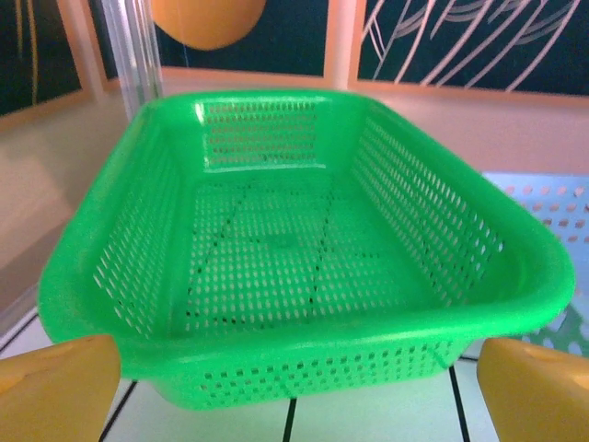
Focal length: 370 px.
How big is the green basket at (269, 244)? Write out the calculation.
Physical size ≈ 26.4 cm
Edges: (43, 272), (520, 207)
Size in the image = √((520 − 43)² + (272 − 207)²) = 481 px
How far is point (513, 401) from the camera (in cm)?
8.1
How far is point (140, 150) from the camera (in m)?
0.30
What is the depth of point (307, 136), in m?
0.46
